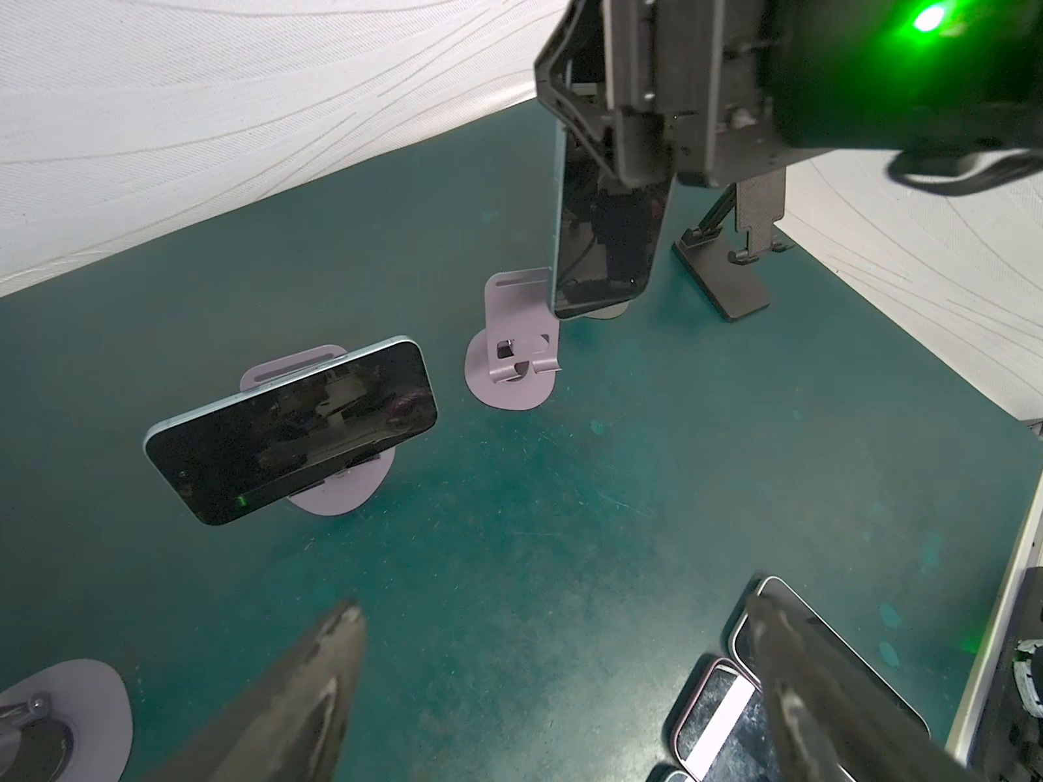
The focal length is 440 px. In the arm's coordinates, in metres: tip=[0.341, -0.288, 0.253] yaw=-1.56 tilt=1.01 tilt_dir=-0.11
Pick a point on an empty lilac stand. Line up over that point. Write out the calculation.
Empty lilac stand: at (513, 352)
Where the gripper would land: (488, 647)
Gap right in the image ≈ 0.005 m
Gap up in the image ≈ 0.188 m
Image right, in the arm's axes = (cos(yaw), sin(yaw)) = (cos(-1.56), sin(-1.56)) = (0.011, -1.000)
Image up, in the arm's axes = (-sin(yaw), cos(yaw)) = (1.000, 0.011)
Move = gap right × image right + gap up × image up = 0.005 × (0.011, -1.000) + 0.188 × (1.000, 0.011) = (0.188, -0.003) m
Goal = tip + move = (0.341, -0.288) + (0.188, -0.003) = (0.529, -0.291) m
Distance to move = √(0.188² + (-0.003)²) = 0.188 m
Lined up to begin with (within 0.02 m)? 0.188 ≥ 0.02, so no
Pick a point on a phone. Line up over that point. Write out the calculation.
Phone: at (604, 243)
Where the gripper would land: (488, 647)
Gap right in the image ≈ 0.041 m
Gap up in the image ≈ 0.174 m
Image right, in the arm's axes = (cos(yaw), sin(yaw)) = (cos(-1.56), sin(-1.56)) = (0.011, -1.000)
Image up, in the arm's axes = (-sin(yaw), cos(yaw)) = (1.000, 0.011)
Move = gap right × image right + gap up × image up = 0.041 × (0.011, -1.000) + 0.174 × (1.000, 0.011) = (0.174, -0.039) m
Goal = tip + move = (0.341, -0.288) + (0.174, -0.039) = (0.515, -0.327) m
Distance to move = √(0.174² + (-0.039)²) = 0.178 m
Lined up to begin with (within 0.02 m)? 0.178 ≥ 0.02, so no
